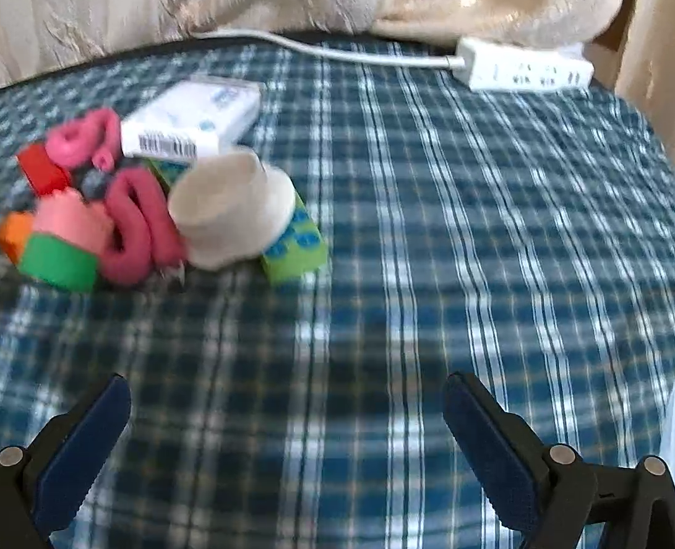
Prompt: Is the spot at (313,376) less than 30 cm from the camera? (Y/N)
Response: Y

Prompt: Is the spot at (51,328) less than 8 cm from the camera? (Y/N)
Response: N

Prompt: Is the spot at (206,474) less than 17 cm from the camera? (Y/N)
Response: Y

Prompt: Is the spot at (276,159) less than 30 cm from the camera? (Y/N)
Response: Y

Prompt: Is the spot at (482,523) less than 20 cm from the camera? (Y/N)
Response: Y

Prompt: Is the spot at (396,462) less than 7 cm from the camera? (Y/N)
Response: N

